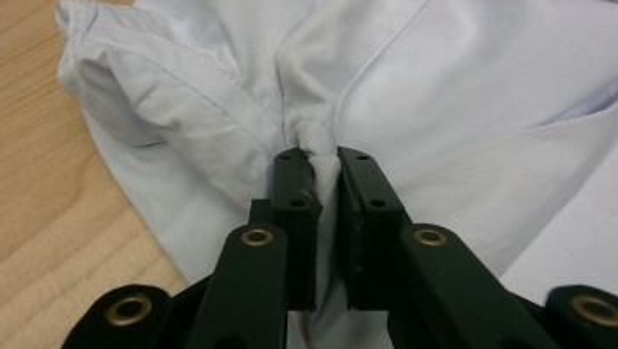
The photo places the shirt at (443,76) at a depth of 123 millimeters.
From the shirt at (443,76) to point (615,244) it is 65 millimeters.
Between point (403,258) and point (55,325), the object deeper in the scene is point (55,325).
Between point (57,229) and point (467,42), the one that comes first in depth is point (57,229).
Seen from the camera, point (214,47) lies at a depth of 125 millimeters.
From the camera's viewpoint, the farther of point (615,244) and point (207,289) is point (615,244).
